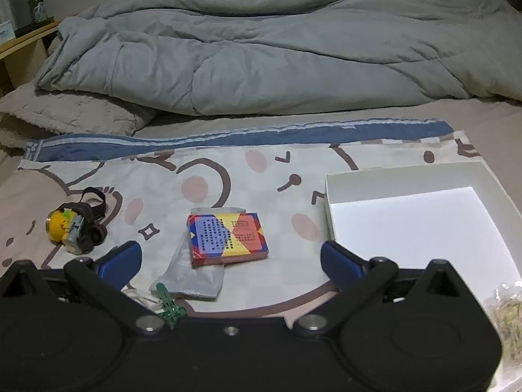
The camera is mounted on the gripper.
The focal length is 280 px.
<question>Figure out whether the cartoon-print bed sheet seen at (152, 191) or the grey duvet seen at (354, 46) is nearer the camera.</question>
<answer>the cartoon-print bed sheet</answer>
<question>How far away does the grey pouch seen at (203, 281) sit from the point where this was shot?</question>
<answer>11.6 inches</answer>
